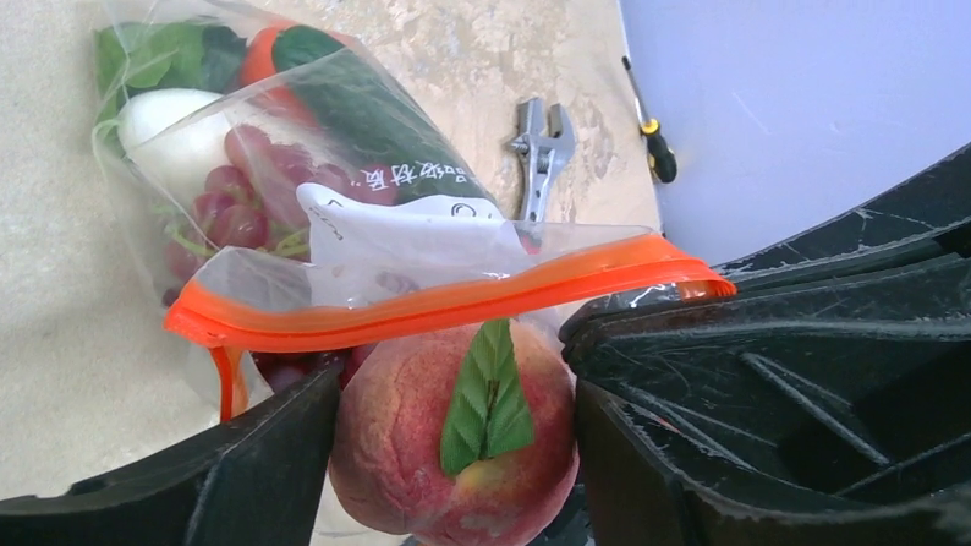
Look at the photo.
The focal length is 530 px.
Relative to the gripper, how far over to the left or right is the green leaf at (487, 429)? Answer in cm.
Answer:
right by 0.9
